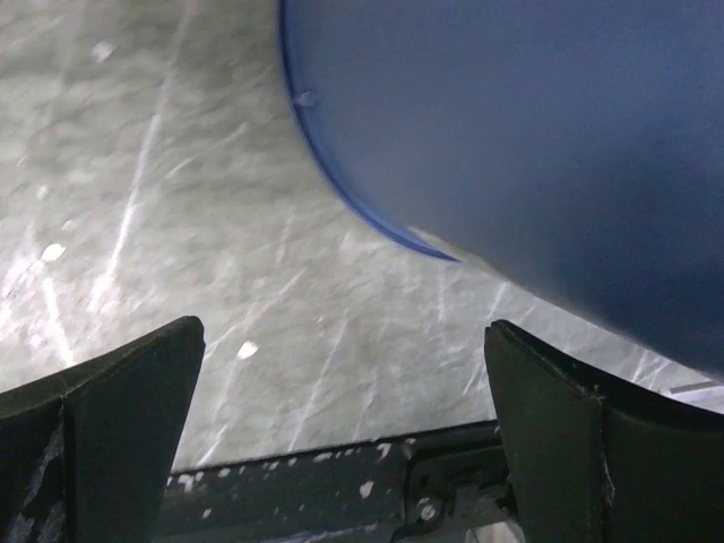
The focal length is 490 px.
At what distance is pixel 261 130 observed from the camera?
24.1 cm

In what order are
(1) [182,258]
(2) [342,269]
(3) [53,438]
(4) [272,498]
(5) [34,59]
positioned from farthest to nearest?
(4) [272,498]
(2) [342,269]
(1) [182,258]
(5) [34,59]
(3) [53,438]

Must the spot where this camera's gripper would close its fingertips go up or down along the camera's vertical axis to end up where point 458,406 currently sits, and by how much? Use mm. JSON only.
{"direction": "down", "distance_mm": 72}

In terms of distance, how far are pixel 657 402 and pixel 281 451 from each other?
25.4 centimetres

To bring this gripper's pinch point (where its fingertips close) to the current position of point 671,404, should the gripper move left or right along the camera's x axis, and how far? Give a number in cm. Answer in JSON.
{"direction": "right", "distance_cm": 5.7}

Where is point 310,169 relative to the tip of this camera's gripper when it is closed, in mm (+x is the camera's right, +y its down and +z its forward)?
(-21, -71, 103)

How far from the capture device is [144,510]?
0.362ft

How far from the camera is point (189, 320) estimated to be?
14.6 centimetres

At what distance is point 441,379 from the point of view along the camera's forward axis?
318 millimetres

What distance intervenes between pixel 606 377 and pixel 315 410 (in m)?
0.224

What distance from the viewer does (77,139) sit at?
22.0 cm

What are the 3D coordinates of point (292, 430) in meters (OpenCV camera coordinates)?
(-0.042, 0.096, 0.297)

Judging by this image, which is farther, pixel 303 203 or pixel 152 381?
pixel 303 203

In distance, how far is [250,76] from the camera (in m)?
0.232

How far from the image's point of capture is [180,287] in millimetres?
253

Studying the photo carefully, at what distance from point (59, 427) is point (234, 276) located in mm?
182

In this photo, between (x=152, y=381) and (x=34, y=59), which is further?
(x=34, y=59)

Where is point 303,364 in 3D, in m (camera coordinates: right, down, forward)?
(-0.034, 0.054, 0.286)

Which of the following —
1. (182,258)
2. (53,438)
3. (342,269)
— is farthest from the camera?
(342,269)

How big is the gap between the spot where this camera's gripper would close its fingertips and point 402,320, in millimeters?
150

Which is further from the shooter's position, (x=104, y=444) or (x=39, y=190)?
(x=39, y=190)

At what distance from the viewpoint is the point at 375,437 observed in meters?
0.316

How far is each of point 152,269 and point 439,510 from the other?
0.812 feet

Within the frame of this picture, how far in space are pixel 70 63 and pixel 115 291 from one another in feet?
0.346

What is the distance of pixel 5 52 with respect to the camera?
203 mm

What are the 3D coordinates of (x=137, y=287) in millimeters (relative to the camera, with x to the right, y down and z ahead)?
(-113, 8, 247)
